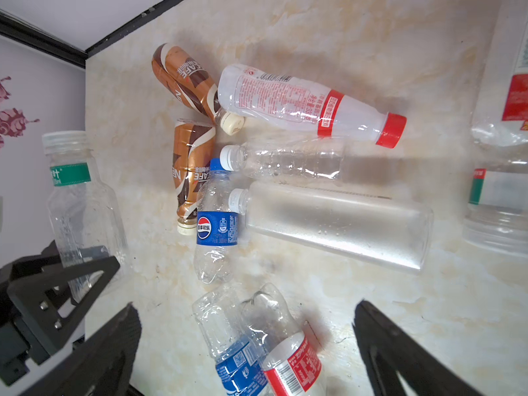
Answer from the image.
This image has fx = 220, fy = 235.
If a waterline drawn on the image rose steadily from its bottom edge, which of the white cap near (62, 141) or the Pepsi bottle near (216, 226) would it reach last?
The white cap.

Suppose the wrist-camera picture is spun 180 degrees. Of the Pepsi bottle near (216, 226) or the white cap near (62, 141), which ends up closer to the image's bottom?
The white cap.

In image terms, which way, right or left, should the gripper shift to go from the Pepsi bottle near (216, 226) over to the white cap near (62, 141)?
Left.

